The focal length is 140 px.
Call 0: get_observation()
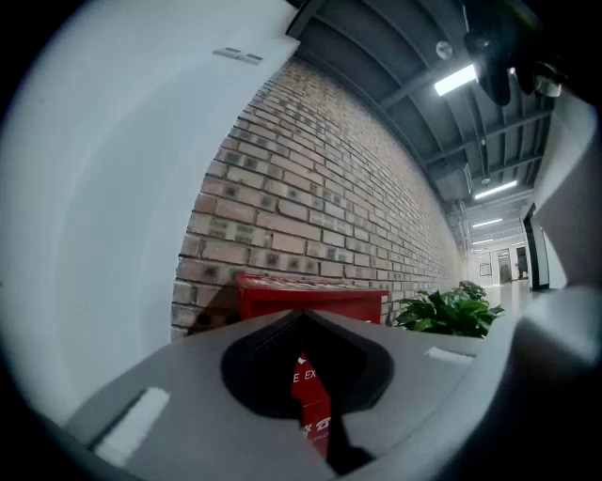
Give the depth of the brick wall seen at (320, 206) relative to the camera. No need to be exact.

54 centimetres.

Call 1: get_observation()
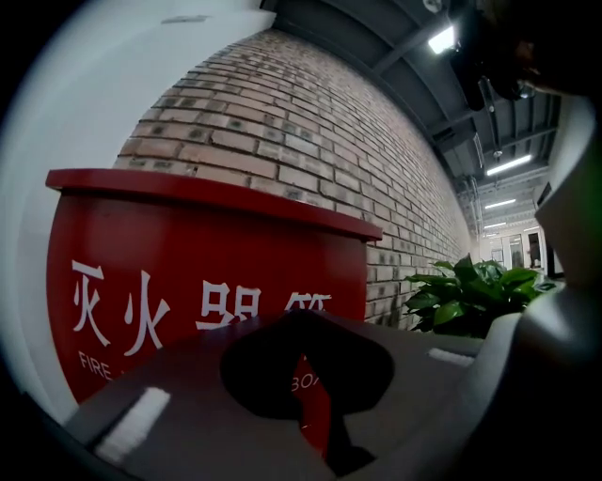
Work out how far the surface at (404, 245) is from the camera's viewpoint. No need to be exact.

56 centimetres.

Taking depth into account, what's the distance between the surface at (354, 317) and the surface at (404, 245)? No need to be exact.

61 centimetres.

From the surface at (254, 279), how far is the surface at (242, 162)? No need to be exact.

31 centimetres.

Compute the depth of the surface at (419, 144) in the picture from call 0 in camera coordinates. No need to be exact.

182 centimetres.

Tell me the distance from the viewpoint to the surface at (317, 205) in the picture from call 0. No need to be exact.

53 centimetres.

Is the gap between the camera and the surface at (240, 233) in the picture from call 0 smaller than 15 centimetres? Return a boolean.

False

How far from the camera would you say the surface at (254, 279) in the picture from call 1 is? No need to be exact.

10 centimetres.

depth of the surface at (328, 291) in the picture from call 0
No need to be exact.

23 centimetres.

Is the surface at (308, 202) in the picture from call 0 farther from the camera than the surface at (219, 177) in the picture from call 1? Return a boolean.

True

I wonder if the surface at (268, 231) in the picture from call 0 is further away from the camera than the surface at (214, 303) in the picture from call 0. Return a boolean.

True

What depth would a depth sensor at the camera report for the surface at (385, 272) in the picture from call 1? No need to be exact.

47 centimetres.

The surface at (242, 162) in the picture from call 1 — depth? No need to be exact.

30 centimetres.

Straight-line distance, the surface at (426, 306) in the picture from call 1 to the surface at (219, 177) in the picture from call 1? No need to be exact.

63 centimetres.

